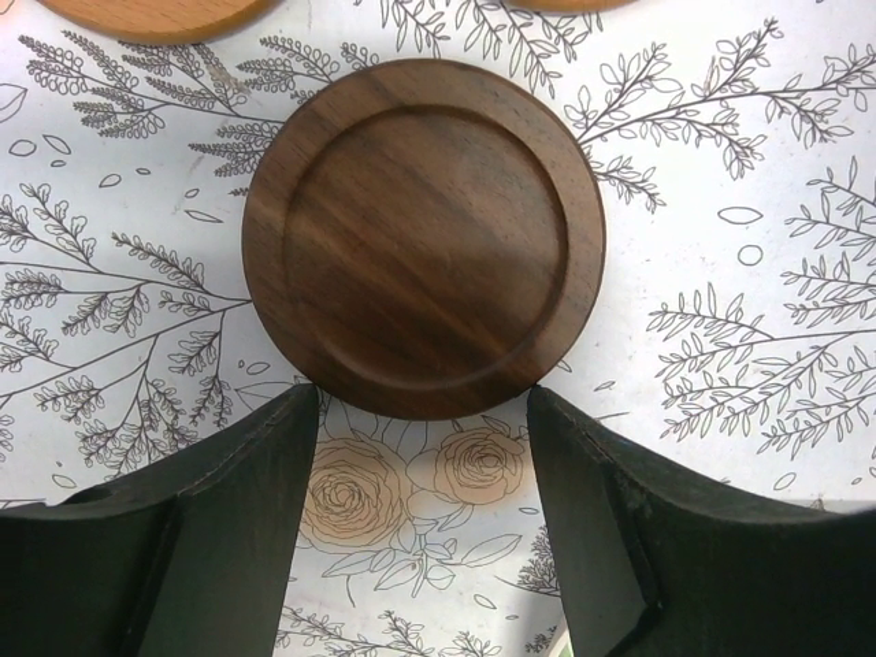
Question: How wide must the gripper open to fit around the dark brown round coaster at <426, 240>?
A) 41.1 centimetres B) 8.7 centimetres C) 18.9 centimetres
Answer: B) 8.7 centimetres

